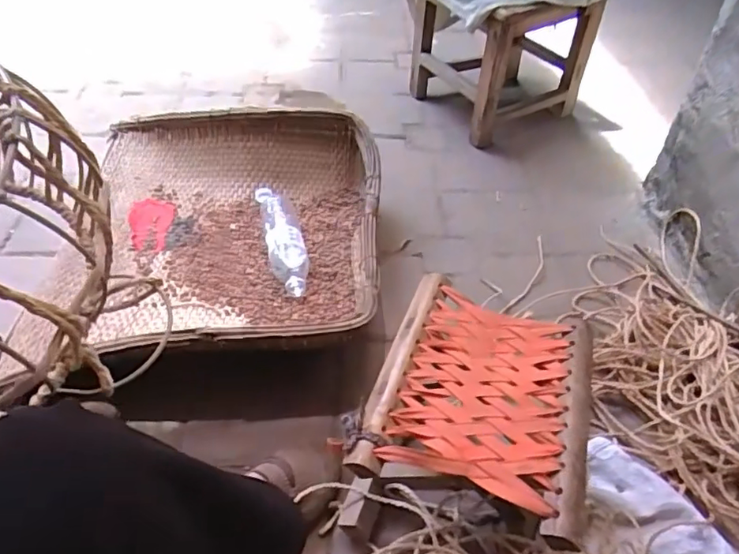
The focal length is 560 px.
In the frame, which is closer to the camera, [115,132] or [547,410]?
[547,410]

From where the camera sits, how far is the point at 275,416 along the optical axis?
2.577 ft

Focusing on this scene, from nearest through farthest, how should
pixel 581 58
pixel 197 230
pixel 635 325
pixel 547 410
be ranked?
pixel 547 410 < pixel 635 325 < pixel 197 230 < pixel 581 58

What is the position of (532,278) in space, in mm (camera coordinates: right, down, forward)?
(296, 4, 1025)

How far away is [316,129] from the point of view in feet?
3.674

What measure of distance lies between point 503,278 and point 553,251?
0.442 ft

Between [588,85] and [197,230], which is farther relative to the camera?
[588,85]

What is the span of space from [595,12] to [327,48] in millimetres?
747

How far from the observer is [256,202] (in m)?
1.102

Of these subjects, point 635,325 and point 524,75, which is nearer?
point 635,325

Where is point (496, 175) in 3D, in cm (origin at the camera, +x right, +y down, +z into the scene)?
(28.3, -22.7, 126.1)

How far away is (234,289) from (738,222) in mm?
843

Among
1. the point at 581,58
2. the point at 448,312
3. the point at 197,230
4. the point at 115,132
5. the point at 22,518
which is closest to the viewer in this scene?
the point at 22,518

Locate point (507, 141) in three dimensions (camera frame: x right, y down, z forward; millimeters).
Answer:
(328, -322, 1344)

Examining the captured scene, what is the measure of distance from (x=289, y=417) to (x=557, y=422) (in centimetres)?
36.7

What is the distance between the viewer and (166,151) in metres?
1.183

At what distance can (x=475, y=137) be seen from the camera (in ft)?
4.350

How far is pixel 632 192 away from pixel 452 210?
1.324 ft

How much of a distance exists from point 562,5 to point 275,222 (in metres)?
0.800

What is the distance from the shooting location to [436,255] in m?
1.066

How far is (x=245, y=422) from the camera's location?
2.558ft

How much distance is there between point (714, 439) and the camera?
0.740m

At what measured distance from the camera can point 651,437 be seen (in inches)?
30.35
